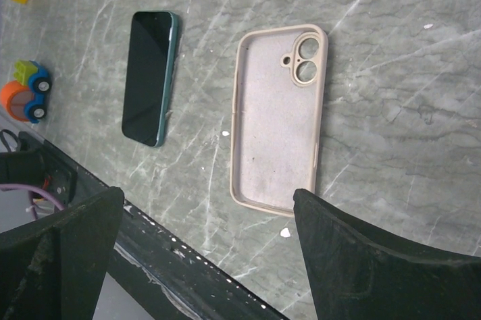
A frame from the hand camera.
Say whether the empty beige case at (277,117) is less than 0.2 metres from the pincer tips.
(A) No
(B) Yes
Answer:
(B)
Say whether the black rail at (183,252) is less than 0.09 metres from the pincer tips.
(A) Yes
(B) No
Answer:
(B)
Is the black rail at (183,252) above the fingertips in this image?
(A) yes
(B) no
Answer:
(B)
